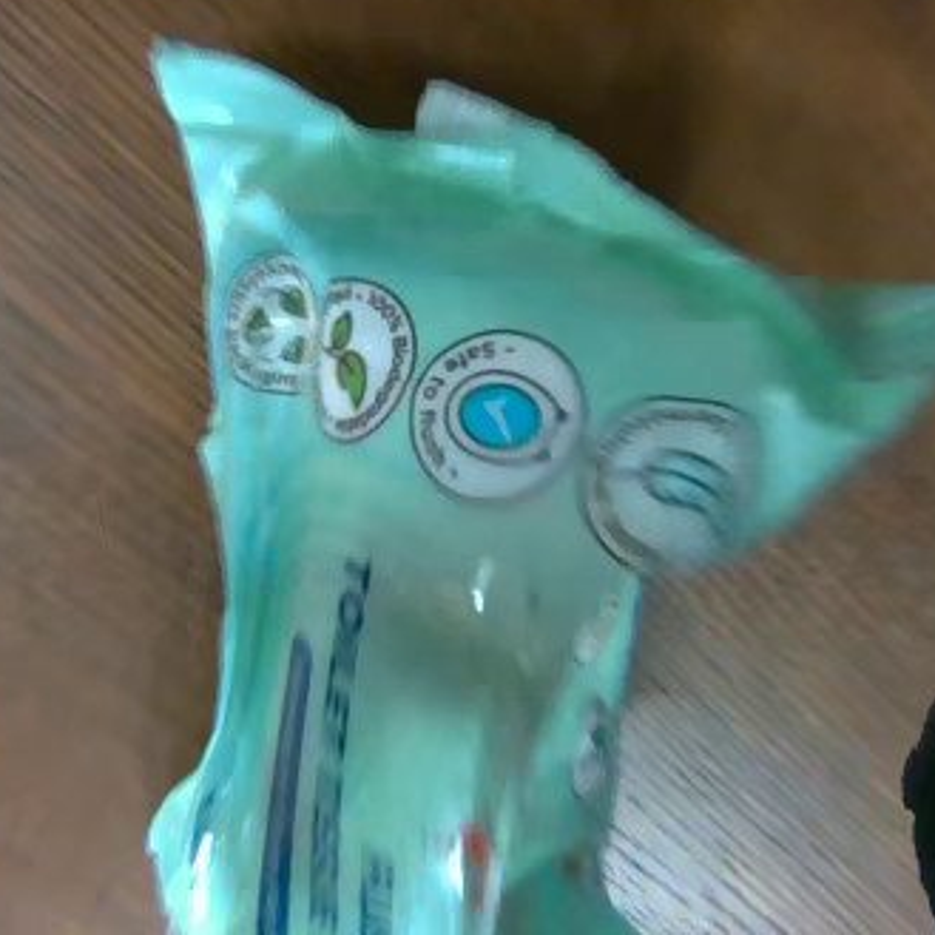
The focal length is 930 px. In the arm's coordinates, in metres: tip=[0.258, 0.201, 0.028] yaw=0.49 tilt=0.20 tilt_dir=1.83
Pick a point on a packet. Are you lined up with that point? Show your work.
Packet: at (538, 404)
Going straight down, the gripper lands at: (453, 752)
Gap right in the picture ≈ 0.006 m
Gap up in the picture ≈ 0.040 m
Picture right, in the arm's axes = (cos(yaw), sin(yaw)) = (cos(0.49), sin(0.49)) = (0.882, 0.471)
Picture up, in the arm's axes = (-sin(yaw), cos(yaw)) = (-0.471, 0.882)
Move = gap right · picture right + gap up · picture up = 0.006 · (0.882, 0.471) + 0.040 · (-0.471, 0.882) = (-0.014, 0.038) m
Goal = tip + move = (0.258, 0.201) + (-0.014, 0.038) = (0.244, 0.239) m
Length of the move = √((-0.014)² + 0.038²) = 0.040 m
Lined up (within 0.02 m)? 0.040 ≥ 0.02, so no
